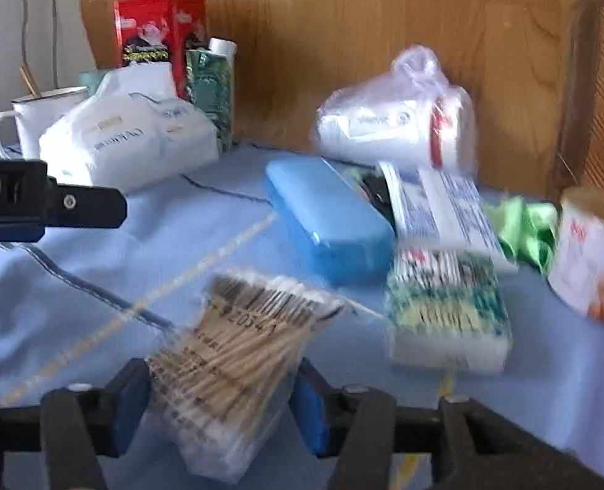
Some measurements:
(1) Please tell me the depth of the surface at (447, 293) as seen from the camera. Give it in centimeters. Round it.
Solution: 21
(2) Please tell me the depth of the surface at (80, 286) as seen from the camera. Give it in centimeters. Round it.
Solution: 25
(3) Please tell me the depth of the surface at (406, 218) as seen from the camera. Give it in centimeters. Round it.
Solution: 27
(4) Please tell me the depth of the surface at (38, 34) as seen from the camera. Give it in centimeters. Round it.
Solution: 67
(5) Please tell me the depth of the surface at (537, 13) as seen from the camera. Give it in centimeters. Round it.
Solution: 41
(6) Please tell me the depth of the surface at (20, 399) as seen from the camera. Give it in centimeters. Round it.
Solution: 17
